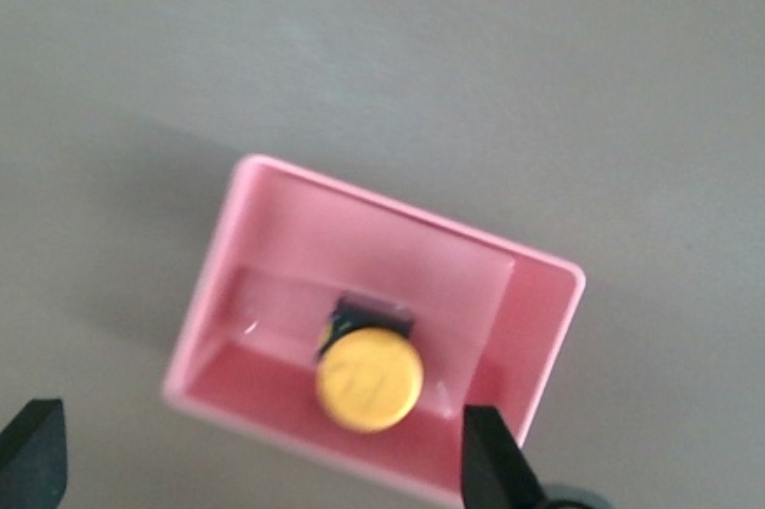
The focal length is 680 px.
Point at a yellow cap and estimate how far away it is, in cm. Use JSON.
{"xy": [370, 373], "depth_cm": 25.9}
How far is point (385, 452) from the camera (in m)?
0.291
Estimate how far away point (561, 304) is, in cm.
26.7
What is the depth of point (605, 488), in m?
0.336
